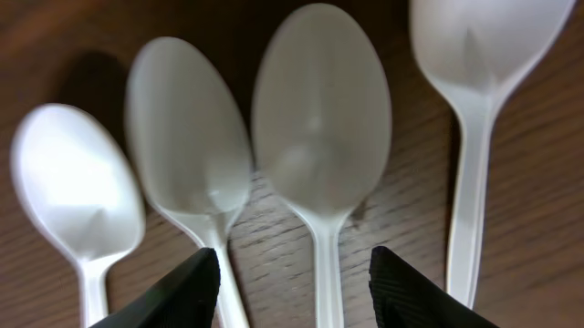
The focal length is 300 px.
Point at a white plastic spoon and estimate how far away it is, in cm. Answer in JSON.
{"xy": [189, 146], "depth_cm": 9.4}
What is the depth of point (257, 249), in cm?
11.1
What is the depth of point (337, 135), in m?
0.087
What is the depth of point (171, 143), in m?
0.093
